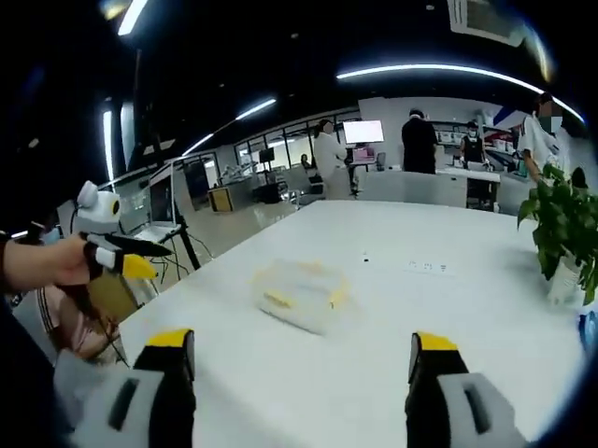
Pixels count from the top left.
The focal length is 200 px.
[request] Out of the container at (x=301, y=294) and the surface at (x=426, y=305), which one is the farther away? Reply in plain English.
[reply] Of the container at (x=301, y=294) and the surface at (x=426, y=305), the more distant from the viewpoint is the container at (x=301, y=294).
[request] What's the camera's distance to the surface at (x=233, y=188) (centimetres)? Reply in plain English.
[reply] The estimated depth of the surface at (x=233, y=188) from the camera is 482.4 cm.
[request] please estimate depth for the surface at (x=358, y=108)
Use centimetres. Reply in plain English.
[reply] In camera coordinates, the surface at (x=358, y=108) has a depth of 429.4 cm.
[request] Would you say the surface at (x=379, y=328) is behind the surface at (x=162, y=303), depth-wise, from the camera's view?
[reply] Nope
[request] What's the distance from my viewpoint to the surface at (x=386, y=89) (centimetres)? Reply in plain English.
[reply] In camera coordinates, the surface at (x=386, y=89) has a depth of 341.1 cm.
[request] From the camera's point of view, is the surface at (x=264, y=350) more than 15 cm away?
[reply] Yep
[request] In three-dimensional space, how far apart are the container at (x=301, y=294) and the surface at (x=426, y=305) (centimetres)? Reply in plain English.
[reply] In the real scene, the container at (x=301, y=294) and the surface at (x=426, y=305) are separated by 27.0 cm, point to point.
